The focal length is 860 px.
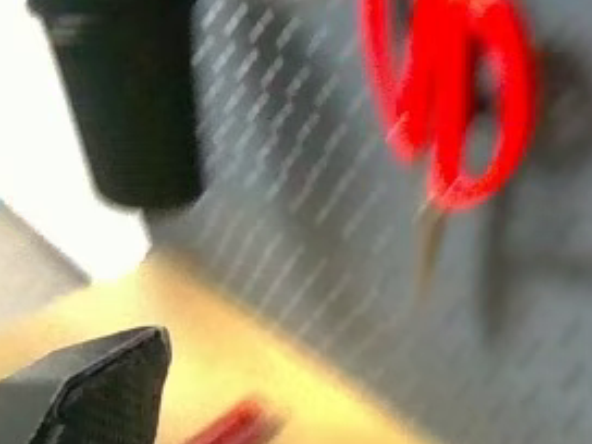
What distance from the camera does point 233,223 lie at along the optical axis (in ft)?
1.871

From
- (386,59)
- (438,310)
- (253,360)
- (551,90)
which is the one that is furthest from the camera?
(253,360)

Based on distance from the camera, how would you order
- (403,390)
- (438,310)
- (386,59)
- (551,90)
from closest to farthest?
(551,90) < (386,59) < (438,310) < (403,390)

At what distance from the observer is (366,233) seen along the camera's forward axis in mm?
426

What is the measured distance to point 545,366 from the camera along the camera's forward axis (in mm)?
352

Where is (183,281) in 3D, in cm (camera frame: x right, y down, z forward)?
(-8.8, 4.9, 69.4)

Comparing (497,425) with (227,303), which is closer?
(497,425)

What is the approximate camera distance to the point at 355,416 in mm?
509

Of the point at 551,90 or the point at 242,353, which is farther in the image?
the point at 242,353

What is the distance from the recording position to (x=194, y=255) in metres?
0.665

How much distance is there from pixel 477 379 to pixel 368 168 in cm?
11.4

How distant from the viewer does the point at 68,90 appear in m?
0.409

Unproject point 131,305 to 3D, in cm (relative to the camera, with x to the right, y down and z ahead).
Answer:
(-12.6, 6.6, 68.1)

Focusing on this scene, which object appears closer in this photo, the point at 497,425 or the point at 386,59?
the point at 386,59

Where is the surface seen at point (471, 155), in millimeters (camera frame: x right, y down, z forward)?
(65, -24, 316)

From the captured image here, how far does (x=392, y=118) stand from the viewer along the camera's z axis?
339 mm

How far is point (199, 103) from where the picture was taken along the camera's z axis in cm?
41.9

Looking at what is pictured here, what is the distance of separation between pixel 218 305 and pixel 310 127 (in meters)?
0.261

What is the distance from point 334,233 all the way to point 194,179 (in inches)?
3.06

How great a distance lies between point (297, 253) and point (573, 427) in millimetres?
206

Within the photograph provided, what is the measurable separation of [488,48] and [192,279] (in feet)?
1.470

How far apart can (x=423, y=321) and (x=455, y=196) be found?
124mm

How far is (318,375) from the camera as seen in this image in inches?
21.71
